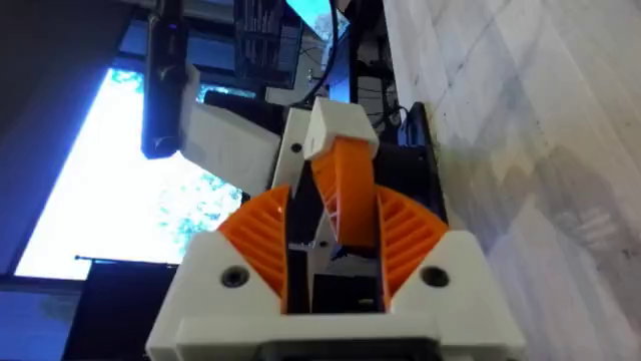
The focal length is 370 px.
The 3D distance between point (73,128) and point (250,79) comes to 1.38 m.
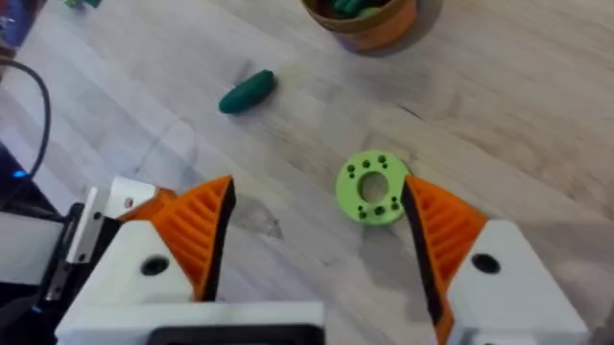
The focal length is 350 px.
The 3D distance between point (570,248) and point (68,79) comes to 0.83 m.
